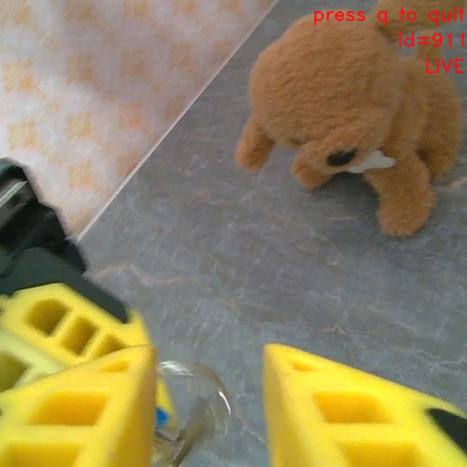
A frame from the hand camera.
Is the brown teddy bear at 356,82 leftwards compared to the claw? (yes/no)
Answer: No
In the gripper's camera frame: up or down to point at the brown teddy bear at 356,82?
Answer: Up
